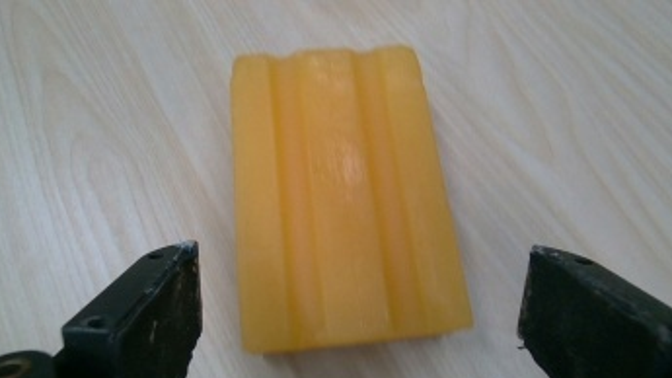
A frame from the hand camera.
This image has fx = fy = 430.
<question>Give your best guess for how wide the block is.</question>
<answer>Somewhere near 71 millimetres.</answer>
